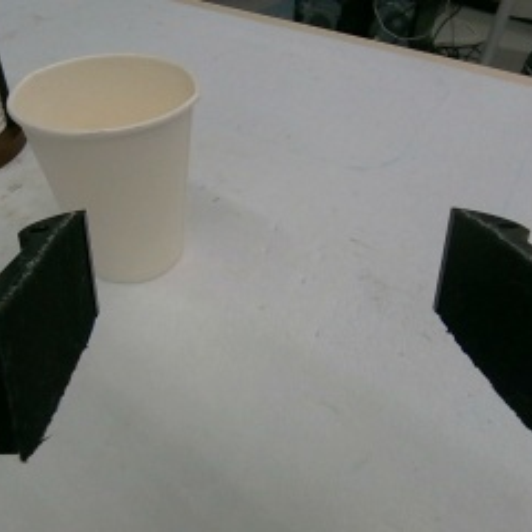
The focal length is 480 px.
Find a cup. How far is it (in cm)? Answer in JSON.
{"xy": [98, 107], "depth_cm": 22.9}
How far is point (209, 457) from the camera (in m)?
0.181
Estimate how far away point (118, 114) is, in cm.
23.3
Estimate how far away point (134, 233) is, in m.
0.218
